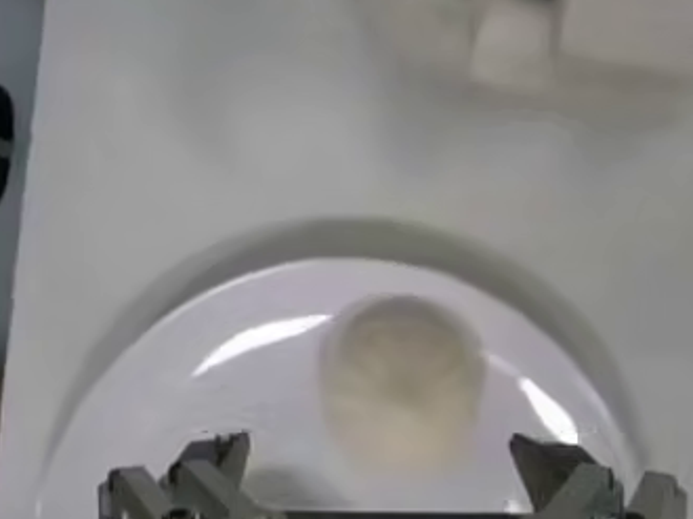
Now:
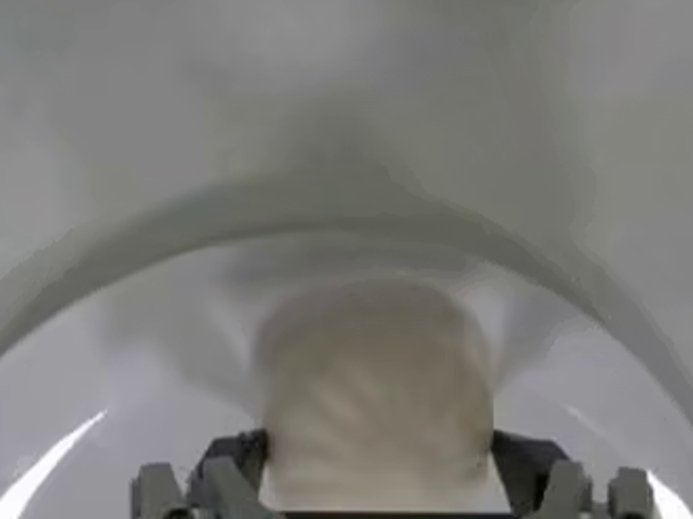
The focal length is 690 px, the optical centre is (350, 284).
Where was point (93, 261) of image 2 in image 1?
[228, 259]
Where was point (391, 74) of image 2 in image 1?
[444, 163]
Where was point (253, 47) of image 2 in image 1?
[353, 133]
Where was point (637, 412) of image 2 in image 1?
[584, 423]
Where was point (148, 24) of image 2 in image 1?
[287, 110]
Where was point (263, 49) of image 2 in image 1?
[360, 136]
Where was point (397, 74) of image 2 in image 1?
[448, 163]
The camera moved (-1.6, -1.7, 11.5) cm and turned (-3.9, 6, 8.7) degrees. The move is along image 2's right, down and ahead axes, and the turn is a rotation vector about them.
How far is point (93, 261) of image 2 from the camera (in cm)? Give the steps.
In image 1: (228, 259)
Lens distortion: small
Without the rotation = (228, 259) rotated by (3.9, -6, -8.7) degrees = (145, 236)
Disparity in x = 145 - 93 = 52 px
Pixels from centre = 145 - 350 = -205 px
Depth = (focal length * move right - pixels from centre * move ahead) / disparity = (690 * (-1.6) - (-205) * 11.5) / 52 = (-1104 - (-2357.5)) / 52 = 1253.5 / 52 = 24.1 cm
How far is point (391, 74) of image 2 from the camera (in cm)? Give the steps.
In image 1: (444, 163)
Lens distortion: small
Without the rotation = (444, 163) rotated by (3.9, -6, -8.7) degrees = (349, 108)
Disparity in x = 349 - 391 = -42 px
Pixels from centre = 349 - 350 = -1 px
Depth = (focal length * move right - pixels from centre * move ahead) / disparity = (690 * (-1.6) - (-1) * 11.5) / (-42) = (-1104 - (-11.5)) / (-42) = -1092.5 / (-42) = 26.0 cm
